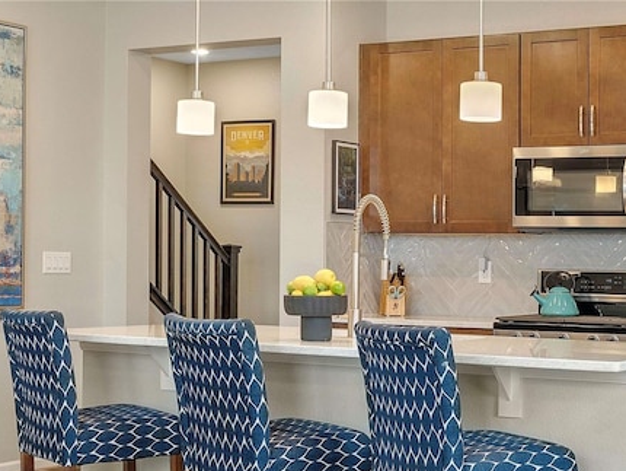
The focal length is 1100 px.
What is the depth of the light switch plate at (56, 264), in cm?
647.3
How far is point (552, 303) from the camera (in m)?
5.98
